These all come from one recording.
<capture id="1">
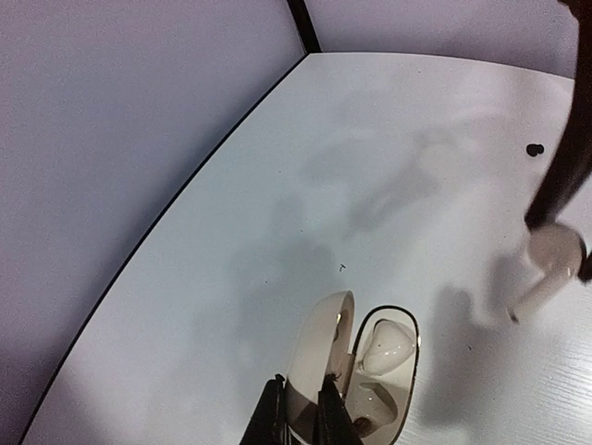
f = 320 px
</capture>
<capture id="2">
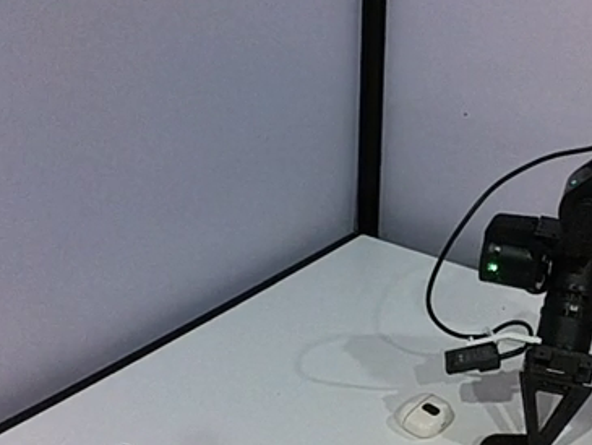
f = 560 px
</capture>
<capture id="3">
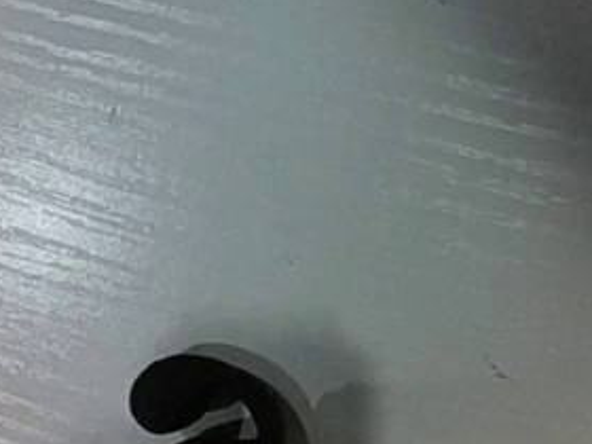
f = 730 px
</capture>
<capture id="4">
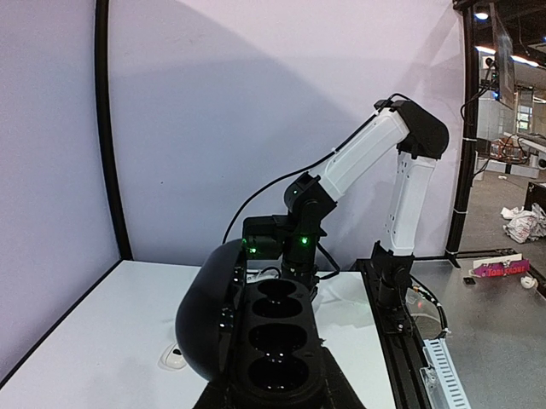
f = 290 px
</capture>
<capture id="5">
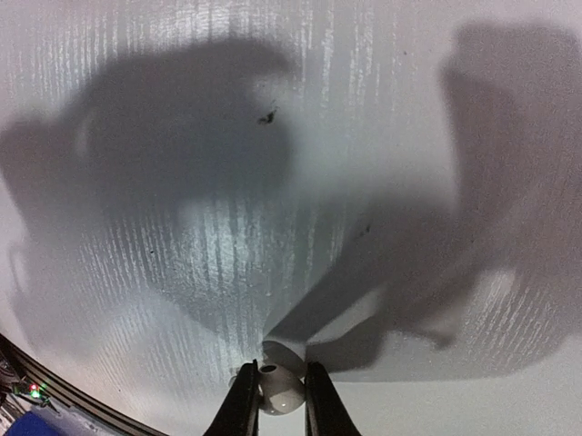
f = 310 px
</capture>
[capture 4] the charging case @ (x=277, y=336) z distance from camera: 8.0 cm
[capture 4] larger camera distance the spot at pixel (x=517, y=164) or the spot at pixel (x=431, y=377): the spot at pixel (x=517, y=164)
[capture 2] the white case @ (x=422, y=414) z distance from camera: 53.8 cm
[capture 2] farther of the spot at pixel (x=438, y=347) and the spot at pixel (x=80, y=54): the spot at pixel (x=438, y=347)
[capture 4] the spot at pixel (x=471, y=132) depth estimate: 61.0 cm
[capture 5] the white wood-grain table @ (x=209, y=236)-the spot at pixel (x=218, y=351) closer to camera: the white wood-grain table @ (x=209, y=236)
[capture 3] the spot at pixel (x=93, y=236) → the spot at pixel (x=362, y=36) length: 5.5 cm
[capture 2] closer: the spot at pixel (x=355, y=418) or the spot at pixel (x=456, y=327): the spot at pixel (x=355, y=418)
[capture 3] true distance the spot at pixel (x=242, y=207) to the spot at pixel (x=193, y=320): 2.0 cm
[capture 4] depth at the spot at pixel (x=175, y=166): 77.5 cm
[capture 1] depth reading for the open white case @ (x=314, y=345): 9.7 cm
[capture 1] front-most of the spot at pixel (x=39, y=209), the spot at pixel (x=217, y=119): the spot at pixel (x=39, y=209)
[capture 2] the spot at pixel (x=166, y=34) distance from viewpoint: 61.6 cm
